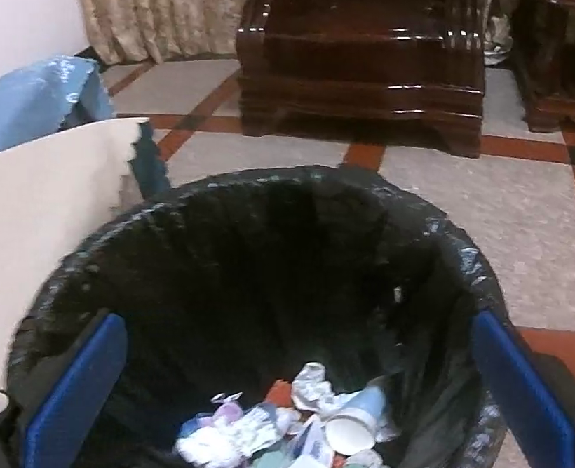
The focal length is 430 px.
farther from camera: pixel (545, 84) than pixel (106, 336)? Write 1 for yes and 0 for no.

1

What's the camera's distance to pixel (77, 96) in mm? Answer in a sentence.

The z-distance from the camera to pixel (77, 96) is 1001 millimeters.

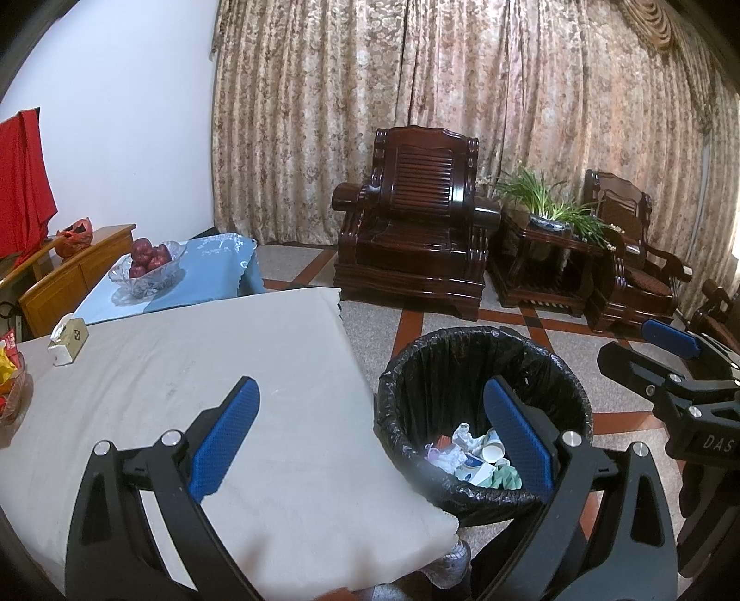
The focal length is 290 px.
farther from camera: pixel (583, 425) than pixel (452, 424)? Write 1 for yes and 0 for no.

0

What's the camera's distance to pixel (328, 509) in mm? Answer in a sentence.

The z-distance from the camera to pixel (328, 509) is 252 millimeters.

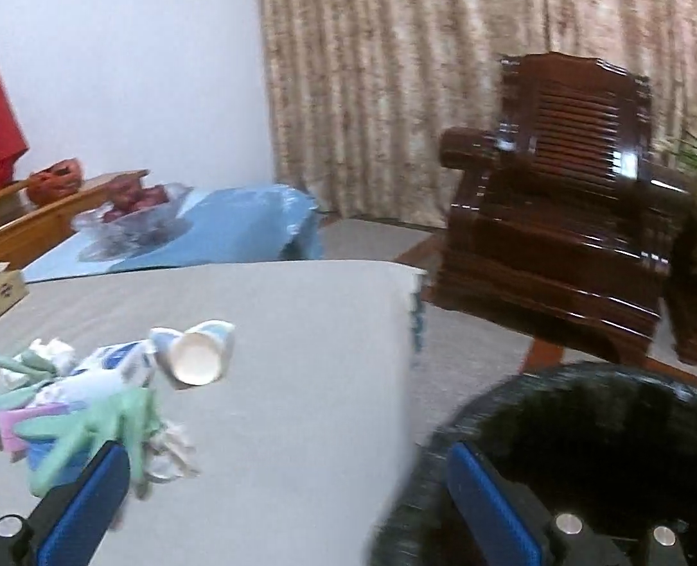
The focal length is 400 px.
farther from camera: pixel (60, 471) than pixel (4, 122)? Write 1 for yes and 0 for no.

0

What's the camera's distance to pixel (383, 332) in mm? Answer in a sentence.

The z-distance from the camera to pixel (383, 332) is 402 millimeters.

